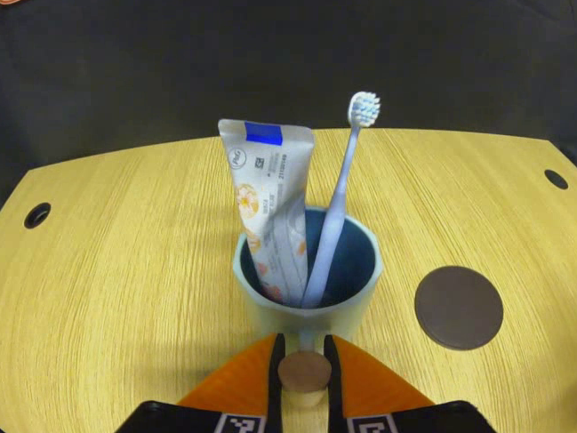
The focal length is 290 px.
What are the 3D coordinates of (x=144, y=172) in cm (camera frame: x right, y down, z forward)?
(-21.1, -7.3, 37.3)

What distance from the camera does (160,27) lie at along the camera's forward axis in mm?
244

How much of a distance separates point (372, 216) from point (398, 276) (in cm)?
8.3

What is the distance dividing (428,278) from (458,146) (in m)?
0.29

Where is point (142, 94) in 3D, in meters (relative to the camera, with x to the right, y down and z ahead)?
(-0.207, -0.193, 0.328)

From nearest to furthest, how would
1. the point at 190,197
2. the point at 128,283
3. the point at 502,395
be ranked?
the point at 502,395 < the point at 128,283 < the point at 190,197

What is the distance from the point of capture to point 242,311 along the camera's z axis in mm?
226

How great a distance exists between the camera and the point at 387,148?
381 millimetres

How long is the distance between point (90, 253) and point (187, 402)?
275 mm

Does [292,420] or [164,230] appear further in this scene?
[164,230]

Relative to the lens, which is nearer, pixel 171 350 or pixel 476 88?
pixel 171 350

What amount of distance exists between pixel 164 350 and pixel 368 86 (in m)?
0.42

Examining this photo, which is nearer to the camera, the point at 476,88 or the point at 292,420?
the point at 292,420

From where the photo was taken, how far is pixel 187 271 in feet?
0.83

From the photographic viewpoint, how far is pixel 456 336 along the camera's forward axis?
194mm

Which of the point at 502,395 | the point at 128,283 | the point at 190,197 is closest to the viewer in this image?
the point at 502,395

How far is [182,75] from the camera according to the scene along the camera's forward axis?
312 mm

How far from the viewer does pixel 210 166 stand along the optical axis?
0.37 metres

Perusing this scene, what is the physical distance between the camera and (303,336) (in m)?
0.14

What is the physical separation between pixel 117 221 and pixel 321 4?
0.38 metres

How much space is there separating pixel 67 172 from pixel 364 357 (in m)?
0.53

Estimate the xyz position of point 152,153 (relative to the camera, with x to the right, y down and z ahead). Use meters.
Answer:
(-0.212, -0.110, 0.396)

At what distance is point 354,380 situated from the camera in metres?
0.09
